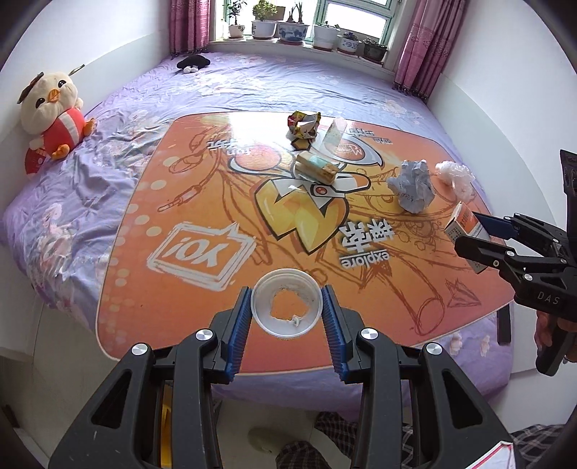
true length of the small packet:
50 mm
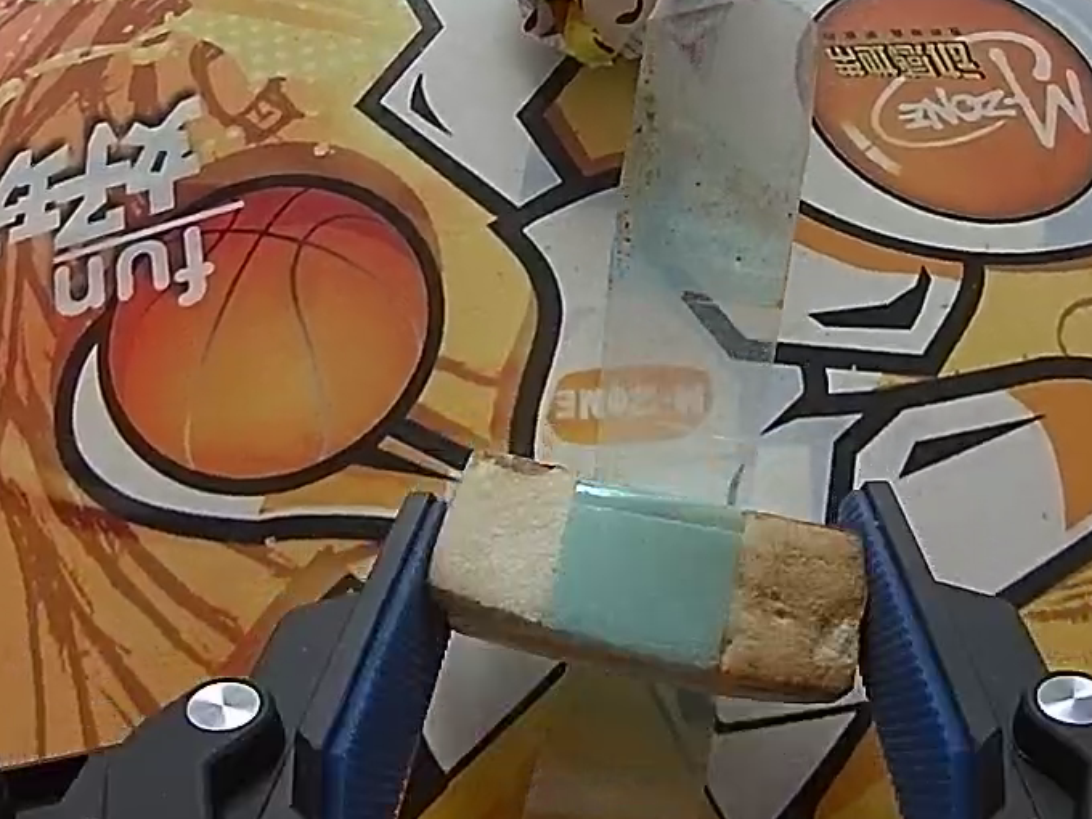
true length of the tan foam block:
47 mm
